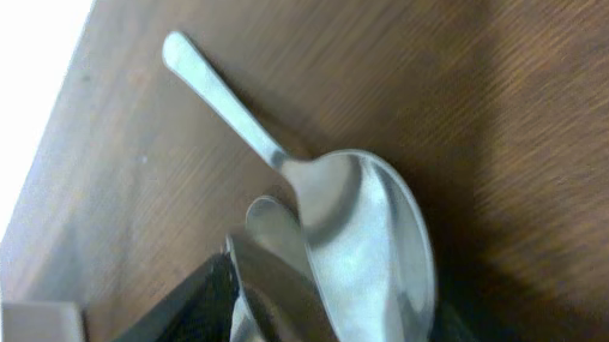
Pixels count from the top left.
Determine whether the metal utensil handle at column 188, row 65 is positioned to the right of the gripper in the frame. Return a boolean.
False
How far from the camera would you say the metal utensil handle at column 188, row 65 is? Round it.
Roughly 19 centimetres
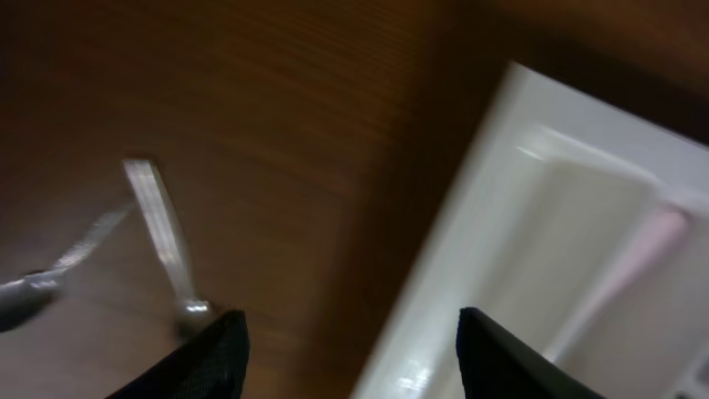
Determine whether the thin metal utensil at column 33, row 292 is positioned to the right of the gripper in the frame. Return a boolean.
False
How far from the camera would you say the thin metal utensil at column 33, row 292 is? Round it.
Roughly 25 centimetres
